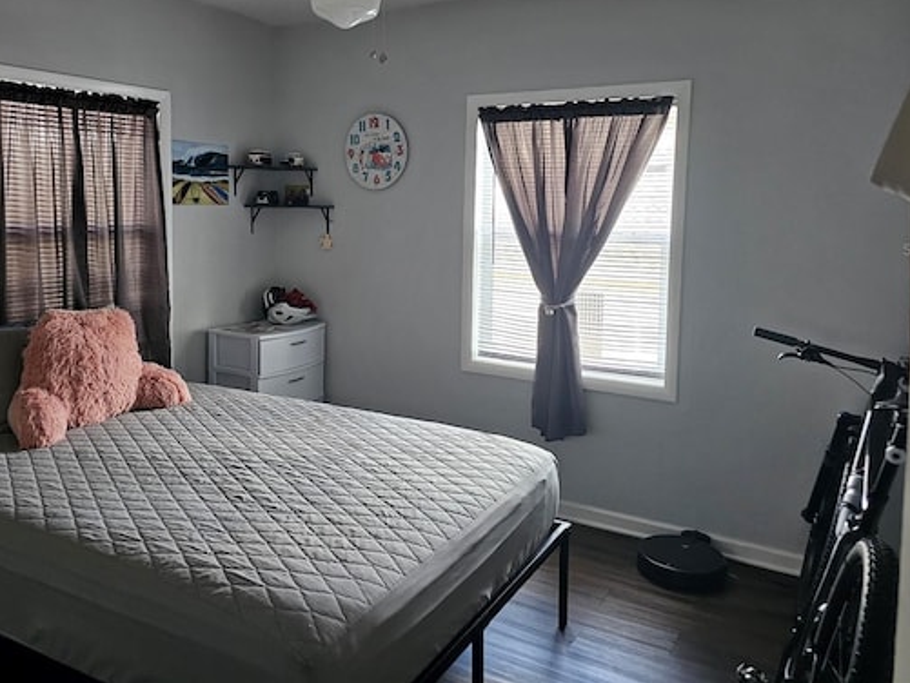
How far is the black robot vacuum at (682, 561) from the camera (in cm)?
318.9
